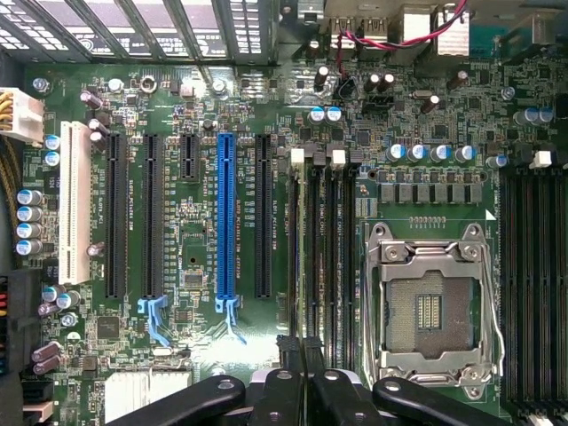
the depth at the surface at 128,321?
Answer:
Roughly 197 millimeters.
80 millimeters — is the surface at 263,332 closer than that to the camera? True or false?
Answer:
False.
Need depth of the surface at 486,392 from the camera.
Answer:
Roughly 204 millimeters.
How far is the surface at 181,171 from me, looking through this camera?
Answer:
Roughly 195 millimeters.
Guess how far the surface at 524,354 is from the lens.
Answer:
Roughly 203 millimeters.
